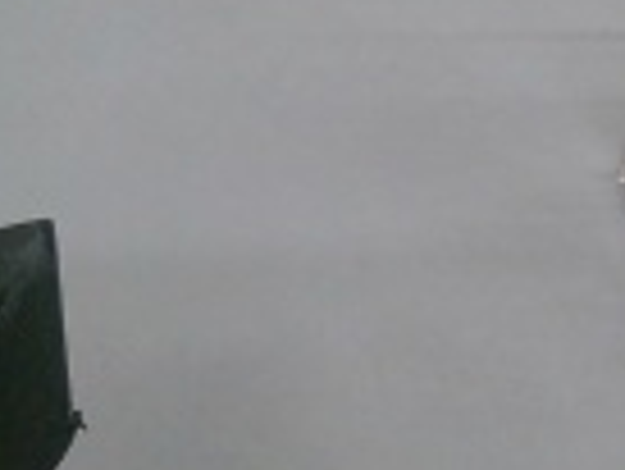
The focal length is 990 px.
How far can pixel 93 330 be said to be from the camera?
17.3cm

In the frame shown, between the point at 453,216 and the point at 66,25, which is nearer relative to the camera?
the point at 453,216

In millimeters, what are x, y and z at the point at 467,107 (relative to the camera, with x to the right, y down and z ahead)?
(35, -29, 222)

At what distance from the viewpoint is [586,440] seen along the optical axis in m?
0.168

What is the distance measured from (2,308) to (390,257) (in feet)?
0.379

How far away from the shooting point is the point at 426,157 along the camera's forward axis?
21.1 centimetres

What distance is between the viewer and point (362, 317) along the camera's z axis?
0.181m

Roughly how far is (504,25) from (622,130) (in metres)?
0.042

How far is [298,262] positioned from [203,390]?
33 millimetres

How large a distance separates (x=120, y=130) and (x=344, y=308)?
6.2 centimetres

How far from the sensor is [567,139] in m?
0.219

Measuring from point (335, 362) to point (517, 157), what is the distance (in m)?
0.069

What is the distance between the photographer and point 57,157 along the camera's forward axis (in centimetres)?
20.0

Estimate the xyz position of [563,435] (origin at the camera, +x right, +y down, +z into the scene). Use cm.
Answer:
(4.3, 3.5, 16.8)

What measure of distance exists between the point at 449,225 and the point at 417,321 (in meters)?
0.026

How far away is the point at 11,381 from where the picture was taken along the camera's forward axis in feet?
0.273

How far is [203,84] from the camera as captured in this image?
219 millimetres

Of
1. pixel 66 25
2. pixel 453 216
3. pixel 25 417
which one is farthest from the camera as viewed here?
pixel 66 25

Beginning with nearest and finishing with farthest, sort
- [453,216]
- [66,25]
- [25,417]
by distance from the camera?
[25,417] → [453,216] → [66,25]

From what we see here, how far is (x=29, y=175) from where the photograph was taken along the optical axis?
196 mm

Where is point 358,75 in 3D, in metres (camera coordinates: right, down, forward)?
(0.011, -0.036, 0.225)
